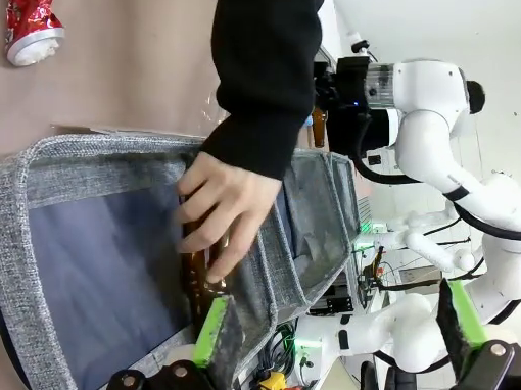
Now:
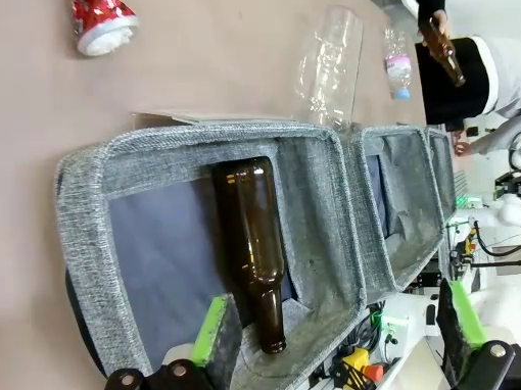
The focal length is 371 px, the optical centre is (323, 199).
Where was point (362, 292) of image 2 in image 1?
[272, 307]
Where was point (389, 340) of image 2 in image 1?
[304, 363]
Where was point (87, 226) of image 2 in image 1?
[10, 228]
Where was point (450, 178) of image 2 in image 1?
[353, 202]
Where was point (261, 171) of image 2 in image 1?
moved
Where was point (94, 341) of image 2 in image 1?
[17, 350]
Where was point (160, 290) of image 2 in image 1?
[77, 303]
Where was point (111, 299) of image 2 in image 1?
[33, 302]
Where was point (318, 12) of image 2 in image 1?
hidden
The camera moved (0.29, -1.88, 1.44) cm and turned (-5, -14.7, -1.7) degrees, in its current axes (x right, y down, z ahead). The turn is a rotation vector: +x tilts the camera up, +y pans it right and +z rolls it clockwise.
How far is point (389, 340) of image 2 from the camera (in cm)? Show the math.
Match in image 1: (304, 363)
Lens distortion: too large to triangulate
Depth by eye ≈ 96.1 cm
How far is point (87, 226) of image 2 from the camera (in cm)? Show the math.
Match in image 1: (10, 228)
Lens distortion: too large to triangulate
Depth by eye ≈ 17.9 cm
